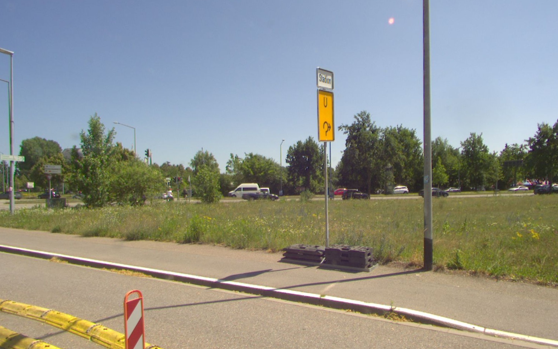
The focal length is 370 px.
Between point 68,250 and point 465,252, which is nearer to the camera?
point 465,252

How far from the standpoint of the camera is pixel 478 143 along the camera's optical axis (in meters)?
77.6

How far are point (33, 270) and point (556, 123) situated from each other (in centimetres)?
6198

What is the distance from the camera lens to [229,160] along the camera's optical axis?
2808 inches

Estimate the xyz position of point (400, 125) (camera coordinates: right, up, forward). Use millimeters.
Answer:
(24296, 9321, 72781)

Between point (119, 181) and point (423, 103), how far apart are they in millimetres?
26402

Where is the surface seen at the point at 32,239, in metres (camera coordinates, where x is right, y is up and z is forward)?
(-7.50, -1.91, 11.78)

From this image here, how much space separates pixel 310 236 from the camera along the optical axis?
9272mm

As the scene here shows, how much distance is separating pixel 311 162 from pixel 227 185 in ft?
58.2

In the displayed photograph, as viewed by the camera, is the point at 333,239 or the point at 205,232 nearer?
the point at 333,239

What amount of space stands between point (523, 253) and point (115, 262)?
26.6 feet

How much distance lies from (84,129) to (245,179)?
145ft

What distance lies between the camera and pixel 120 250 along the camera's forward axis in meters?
9.23

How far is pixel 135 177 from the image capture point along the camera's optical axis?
89.9 feet

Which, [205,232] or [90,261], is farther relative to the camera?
[205,232]

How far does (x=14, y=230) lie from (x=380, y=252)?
548 inches

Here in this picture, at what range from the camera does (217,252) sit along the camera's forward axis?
8.54 meters

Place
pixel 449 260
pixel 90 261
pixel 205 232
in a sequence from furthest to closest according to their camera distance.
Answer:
pixel 205 232, pixel 90 261, pixel 449 260

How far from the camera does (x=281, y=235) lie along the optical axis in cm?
934

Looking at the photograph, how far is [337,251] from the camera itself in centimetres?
661

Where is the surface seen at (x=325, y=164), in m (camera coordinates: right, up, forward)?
(9.05, 1.87, 70.97)

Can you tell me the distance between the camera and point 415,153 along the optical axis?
7108cm

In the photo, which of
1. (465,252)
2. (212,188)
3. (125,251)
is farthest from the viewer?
(212,188)
